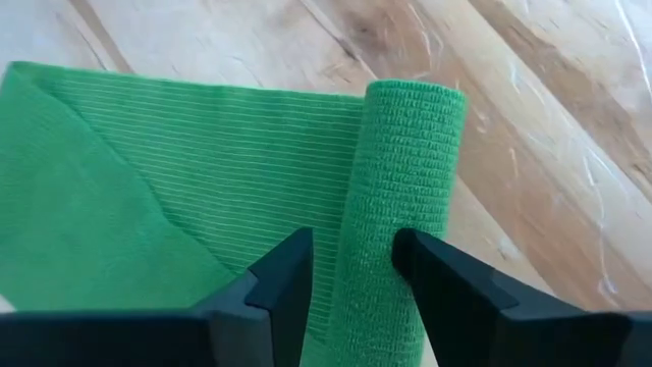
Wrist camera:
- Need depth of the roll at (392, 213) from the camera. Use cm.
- The distance from the camera to the roll at (392, 213) is 10.3 centimeters.
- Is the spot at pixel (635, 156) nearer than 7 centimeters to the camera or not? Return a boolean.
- false
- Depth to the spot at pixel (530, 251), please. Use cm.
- Seen from the camera, the spot at pixel (530, 251) lies at a depth of 11.7 centimeters.
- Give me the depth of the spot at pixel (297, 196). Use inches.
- The spot at pixel (297, 196) lies at roughly 5.2 inches from the camera.
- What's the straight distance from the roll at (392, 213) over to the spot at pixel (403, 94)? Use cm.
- The Euclidean distance from the roll at (392, 213) to the spot at pixel (403, 94) measures 3.7 centimeters.
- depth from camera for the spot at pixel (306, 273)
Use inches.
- Relative to the camera, the spot at pixel (306, 273) sits at a depth of 3.4 inches.
